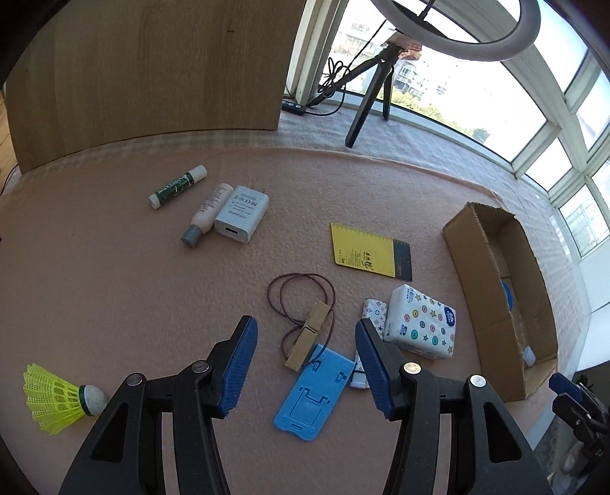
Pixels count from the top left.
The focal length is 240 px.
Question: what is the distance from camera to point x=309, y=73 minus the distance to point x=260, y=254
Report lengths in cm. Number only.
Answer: 9.7

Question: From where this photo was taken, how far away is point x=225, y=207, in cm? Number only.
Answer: 20.1

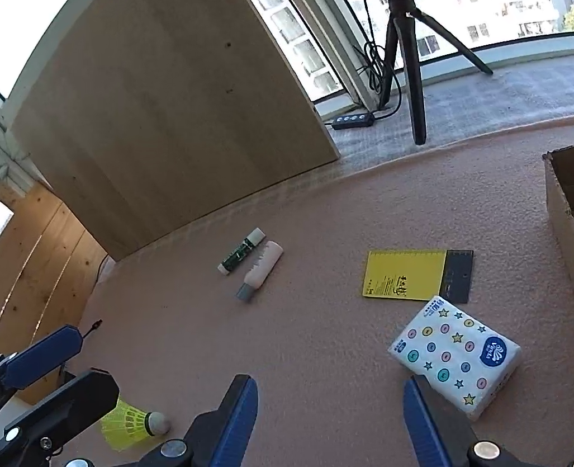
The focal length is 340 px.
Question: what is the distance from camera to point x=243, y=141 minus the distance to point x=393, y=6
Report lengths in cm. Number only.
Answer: 13.6

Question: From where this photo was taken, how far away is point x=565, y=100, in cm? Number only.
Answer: 30.3

